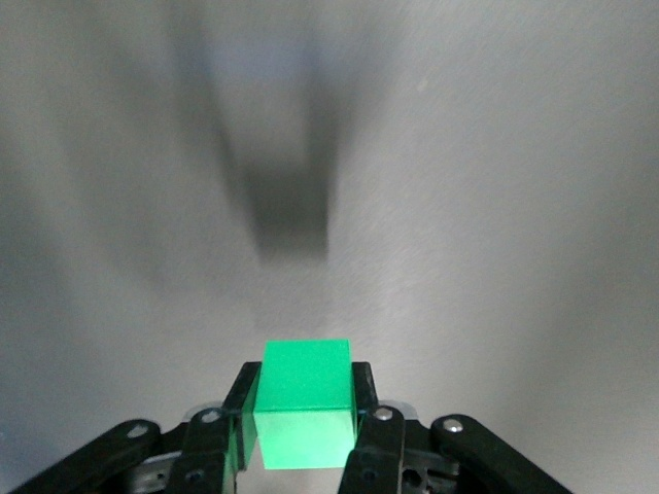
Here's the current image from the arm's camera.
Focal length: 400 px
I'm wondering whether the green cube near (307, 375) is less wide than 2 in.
yes
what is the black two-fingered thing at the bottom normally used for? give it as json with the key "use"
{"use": "gripping and moving objects"}
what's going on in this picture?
a black robot gripper is holding a bright green block in front of a plain grey surface with a blurry shadow on it.
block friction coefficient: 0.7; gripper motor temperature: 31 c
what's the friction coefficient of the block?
the block's friction coefficient is 0.7.
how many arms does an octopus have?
an octopus has eight arms.
